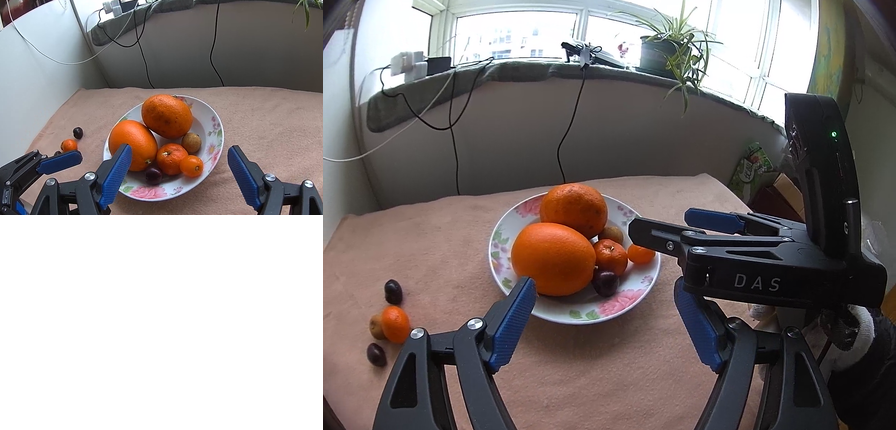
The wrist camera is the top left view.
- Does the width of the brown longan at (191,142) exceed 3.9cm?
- No
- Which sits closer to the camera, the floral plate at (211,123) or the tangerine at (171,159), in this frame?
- The tangerine
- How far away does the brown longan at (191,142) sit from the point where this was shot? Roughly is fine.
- Approximately 19cm
